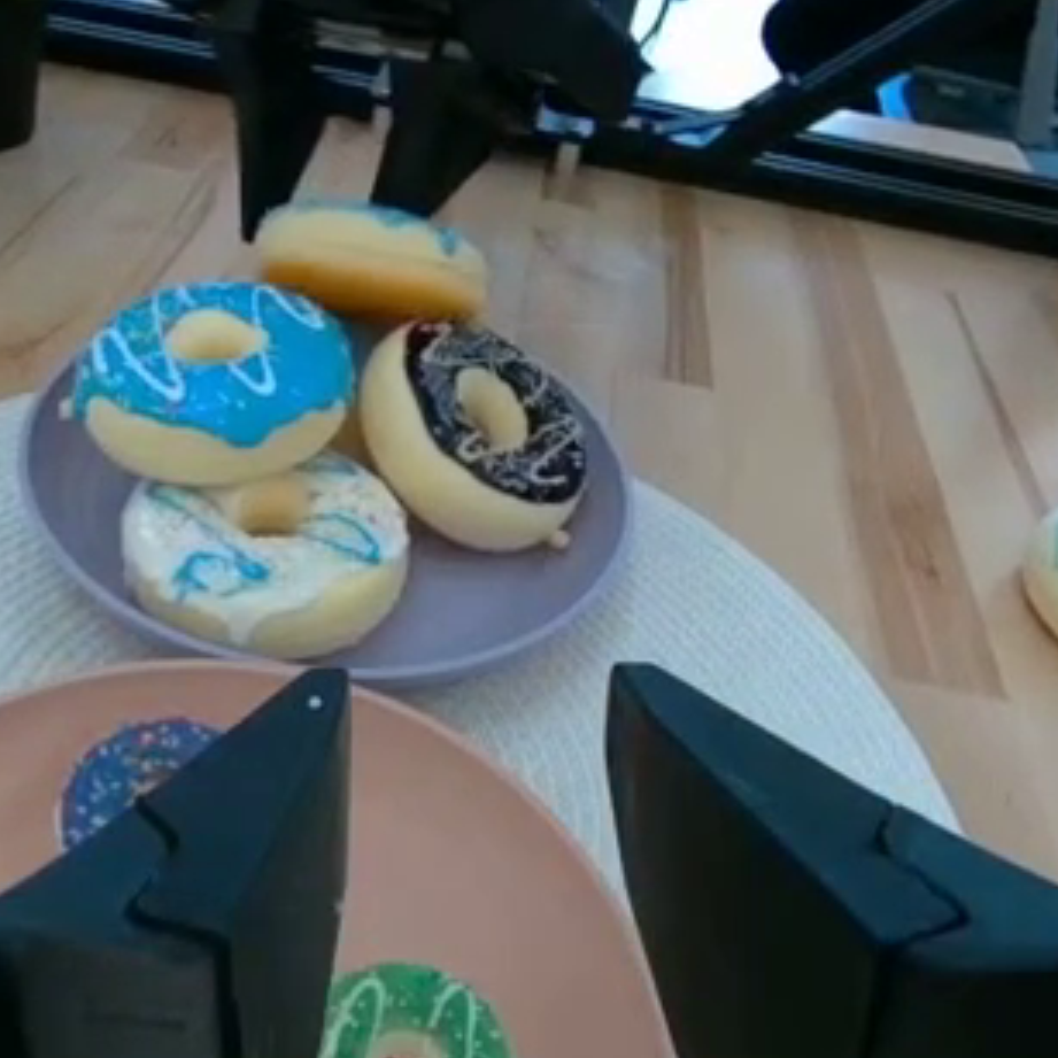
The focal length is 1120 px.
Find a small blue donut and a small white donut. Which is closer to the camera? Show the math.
Small blue donut: pixel (146, 753), depth: about 27.4 cm
Small white donut: pixel (267, 563), depth: about 30.9 cm
Depths: 27.4 < 30.9
Closer: small blue donut
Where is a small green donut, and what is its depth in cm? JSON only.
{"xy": [415, 1049], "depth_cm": 22.8}
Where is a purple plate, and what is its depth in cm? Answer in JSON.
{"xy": [491, 604], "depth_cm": 35.0}
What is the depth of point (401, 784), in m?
0.281
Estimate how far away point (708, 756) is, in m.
0.083
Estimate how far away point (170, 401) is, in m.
0.311
